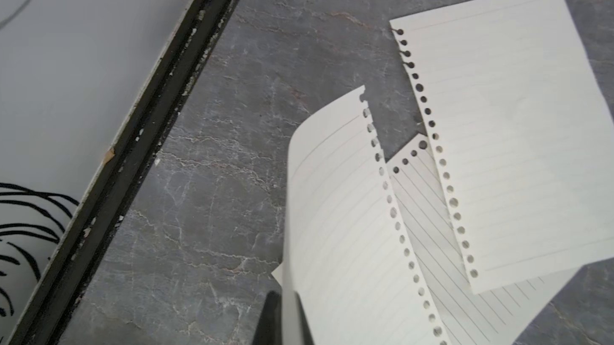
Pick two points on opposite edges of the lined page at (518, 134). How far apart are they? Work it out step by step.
True size ≈ 14.2 cm
Edge pixels: (435, 160), (607, 107)
Size in the image = √((607 - 435)² + (160 - 107)²) = 180 px
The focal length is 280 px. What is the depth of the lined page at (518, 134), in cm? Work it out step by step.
Depth = focal length × true size / size in the image = 280 × 14.2 / 180 = 22.1 cm
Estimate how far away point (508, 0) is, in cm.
23.9
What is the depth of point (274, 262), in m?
0.215
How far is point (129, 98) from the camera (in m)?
0.278
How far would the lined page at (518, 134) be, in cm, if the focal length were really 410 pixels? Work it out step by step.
Depth = focal length × true size / size in the image = 410 × 14.2 / 180 = 32.3 cm
